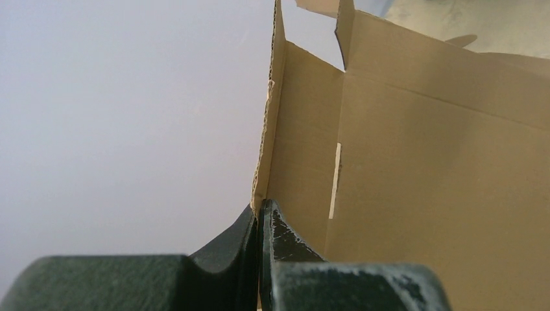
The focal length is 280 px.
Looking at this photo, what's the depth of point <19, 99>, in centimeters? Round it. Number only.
45
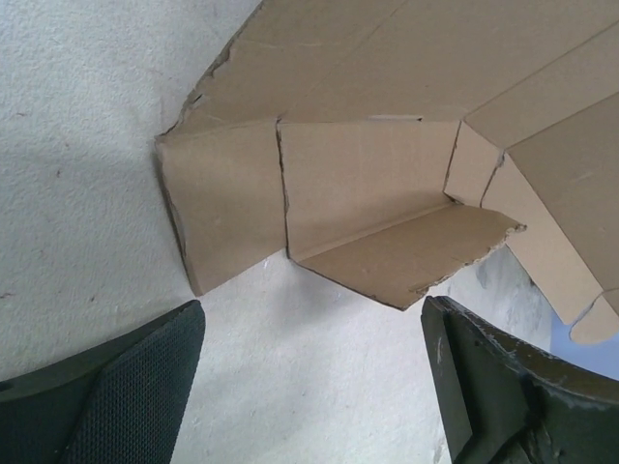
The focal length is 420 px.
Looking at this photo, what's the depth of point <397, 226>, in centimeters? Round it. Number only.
25
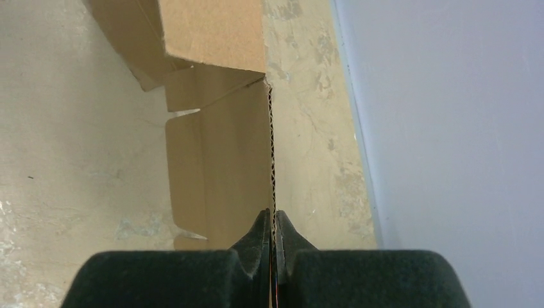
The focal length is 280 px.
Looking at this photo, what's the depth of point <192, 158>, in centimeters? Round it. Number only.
40
